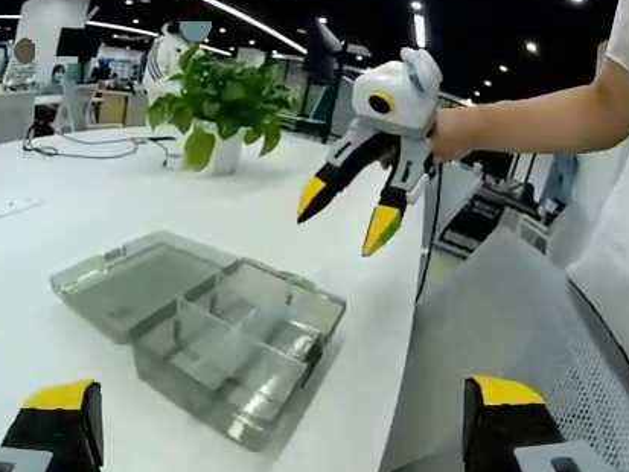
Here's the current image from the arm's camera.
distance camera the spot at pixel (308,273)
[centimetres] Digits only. 42.9
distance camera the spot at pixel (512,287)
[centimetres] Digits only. 27.8
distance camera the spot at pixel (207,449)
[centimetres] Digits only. 16.9
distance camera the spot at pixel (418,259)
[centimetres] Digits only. 59.0
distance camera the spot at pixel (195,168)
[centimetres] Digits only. 68.0
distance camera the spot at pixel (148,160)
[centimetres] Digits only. 73.7
